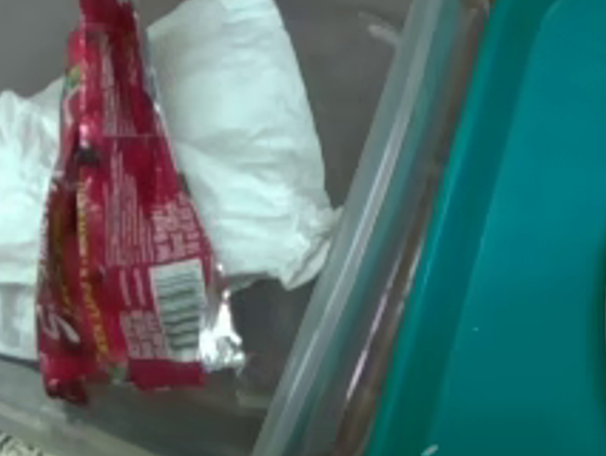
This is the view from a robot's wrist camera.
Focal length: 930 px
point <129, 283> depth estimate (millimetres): 300
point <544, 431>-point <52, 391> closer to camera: point <52, 391>
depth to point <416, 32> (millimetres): 234
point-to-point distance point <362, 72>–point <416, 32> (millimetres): 108
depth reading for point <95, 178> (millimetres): 299
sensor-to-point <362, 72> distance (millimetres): 342
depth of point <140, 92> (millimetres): 304
